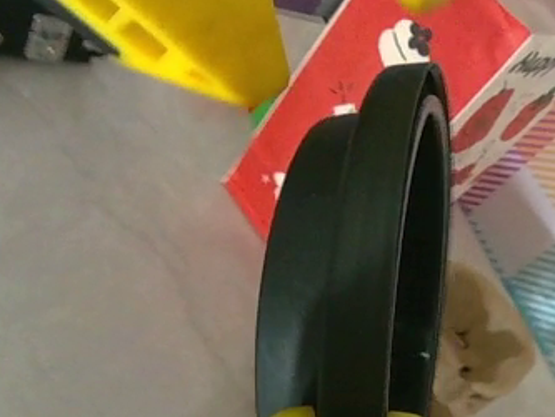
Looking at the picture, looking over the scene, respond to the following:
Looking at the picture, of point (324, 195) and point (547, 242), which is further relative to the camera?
point (547, 242)

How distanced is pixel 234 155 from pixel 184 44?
17.30 inches

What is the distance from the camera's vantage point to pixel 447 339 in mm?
514

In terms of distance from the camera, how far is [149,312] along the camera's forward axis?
1.466 feet

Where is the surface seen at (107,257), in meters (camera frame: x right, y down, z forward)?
(-0.115, 0.034, 0.459)

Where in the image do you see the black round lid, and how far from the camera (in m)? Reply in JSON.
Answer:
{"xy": [359, 291], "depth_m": 0.084}

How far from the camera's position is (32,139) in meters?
0.49

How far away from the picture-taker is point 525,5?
1.442 ft

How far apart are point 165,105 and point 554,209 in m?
0.39

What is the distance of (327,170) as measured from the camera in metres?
0.11

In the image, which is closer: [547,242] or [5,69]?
[5,69]

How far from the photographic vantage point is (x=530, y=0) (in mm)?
452

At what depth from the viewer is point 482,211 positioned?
2.341ft

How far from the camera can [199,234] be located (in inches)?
20.04

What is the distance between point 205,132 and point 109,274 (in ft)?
0.58

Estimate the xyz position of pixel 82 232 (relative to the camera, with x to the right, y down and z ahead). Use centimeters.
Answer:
(-13.2, 1.6, 46.1)

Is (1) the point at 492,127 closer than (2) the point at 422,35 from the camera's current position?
No

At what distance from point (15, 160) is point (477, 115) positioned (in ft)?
1.03
